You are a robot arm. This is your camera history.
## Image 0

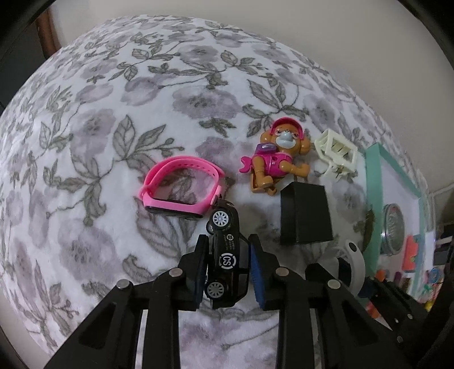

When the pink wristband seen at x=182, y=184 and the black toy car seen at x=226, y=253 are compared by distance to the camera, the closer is the black toy car.
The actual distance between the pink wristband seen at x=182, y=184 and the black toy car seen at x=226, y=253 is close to 73 mm.
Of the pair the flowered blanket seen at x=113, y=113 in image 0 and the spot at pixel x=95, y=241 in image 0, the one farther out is the flowered blanket seen at x=113, y=113 in image 0.
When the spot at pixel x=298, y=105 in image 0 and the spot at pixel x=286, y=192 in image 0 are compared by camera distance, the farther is the spot at pixel x=298, y=105 in image 0.
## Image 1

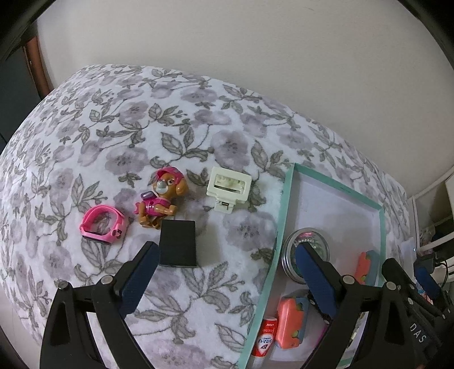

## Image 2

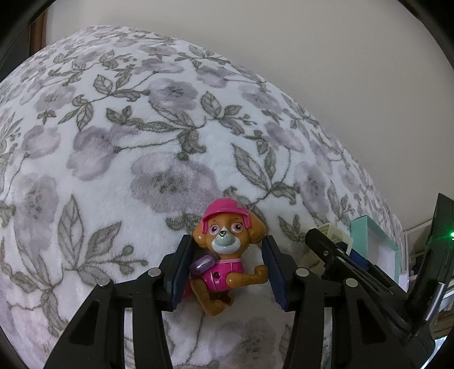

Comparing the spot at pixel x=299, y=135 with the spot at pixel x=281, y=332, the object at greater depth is the spot at pixel x=299, y=135.
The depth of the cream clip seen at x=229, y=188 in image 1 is 217 mm.
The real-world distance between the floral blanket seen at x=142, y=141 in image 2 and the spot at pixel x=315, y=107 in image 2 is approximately 344 mm.
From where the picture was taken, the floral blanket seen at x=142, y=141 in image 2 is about 138 mm away.
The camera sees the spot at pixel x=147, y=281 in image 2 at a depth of 66 mm.
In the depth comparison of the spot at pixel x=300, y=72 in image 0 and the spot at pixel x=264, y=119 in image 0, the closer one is the spot at pixel x=264, y=119 in image 0.
